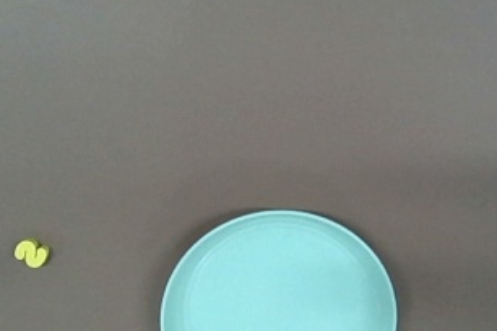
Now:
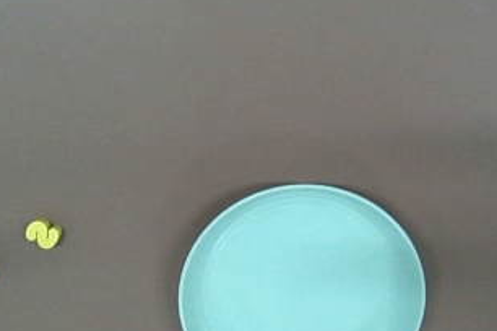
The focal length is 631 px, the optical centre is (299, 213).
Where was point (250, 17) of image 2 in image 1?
[235, 52]
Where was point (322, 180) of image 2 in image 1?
[300, 207]
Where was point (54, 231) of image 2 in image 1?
[42, 250]
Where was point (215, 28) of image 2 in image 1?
[201, 62]
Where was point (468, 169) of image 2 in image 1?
[438, 199]
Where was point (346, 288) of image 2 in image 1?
[322, 310]
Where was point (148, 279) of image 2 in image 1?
[132, 299]
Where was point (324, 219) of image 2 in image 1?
[301, 244]
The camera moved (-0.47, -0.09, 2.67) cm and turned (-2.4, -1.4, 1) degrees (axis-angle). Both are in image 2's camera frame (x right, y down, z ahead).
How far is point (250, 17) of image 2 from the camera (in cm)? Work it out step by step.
Match in image 1: (235, 52)
Lens distortion: small
With the camera's turn undone = (235, 52) rotated by (2.4, 1.4, -1) degrees = (247, 25)
Shift in y = 25 - 17 = 8 px, too small to triangulate
Depth by eye ≈ 45.5 cm
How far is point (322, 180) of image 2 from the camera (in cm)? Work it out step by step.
Match in image 1: (300, 207)
Lens distortion: small
With the camera's turn undone = (300, 207) rotated by (2.4, 1.4, -1) degrees = (315, 180)
Shift in x = 315 - 322 = -7 px, too small to triangulate
Depth by eye ≈ 49.6 cm
